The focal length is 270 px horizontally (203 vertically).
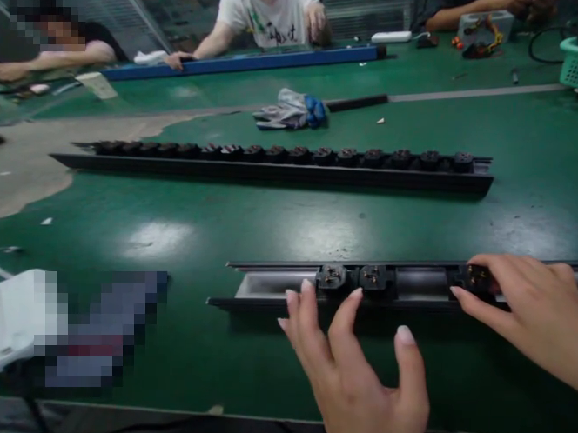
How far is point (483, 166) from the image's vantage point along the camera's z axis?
359 millimetres

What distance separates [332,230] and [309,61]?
36.92 inches

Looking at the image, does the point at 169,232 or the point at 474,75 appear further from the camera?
the point at 474,75

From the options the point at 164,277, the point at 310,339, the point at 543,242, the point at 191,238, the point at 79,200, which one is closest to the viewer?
the point at 310,339

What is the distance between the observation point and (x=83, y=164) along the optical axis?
0.708m

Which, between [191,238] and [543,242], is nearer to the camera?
[543,242]

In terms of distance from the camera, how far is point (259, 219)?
1.477ft

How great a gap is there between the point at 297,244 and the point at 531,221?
32.0cm

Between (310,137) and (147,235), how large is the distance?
386mm

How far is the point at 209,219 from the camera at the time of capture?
480 mm

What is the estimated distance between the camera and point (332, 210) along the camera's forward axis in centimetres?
41.3

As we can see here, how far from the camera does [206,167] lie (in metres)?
0.545

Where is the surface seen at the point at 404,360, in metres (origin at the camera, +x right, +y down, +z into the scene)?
(0.077, 0.132, 0.167)

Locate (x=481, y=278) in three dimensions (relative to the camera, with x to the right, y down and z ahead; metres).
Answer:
(0.166, 0.073, 0.200)

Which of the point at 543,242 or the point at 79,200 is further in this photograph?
the point at 79,200

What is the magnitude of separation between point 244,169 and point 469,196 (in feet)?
1.218

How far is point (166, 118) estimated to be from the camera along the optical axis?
0.914 m

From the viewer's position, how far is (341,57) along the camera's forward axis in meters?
0.950

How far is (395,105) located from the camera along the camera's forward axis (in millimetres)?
645

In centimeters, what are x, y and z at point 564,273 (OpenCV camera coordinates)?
(21.9, 6.1, 16.5)

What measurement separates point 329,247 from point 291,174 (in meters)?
0.185

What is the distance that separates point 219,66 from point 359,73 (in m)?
0.526

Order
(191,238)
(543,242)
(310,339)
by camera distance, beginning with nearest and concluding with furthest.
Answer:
(310,339) → (543,242) → (191,238)
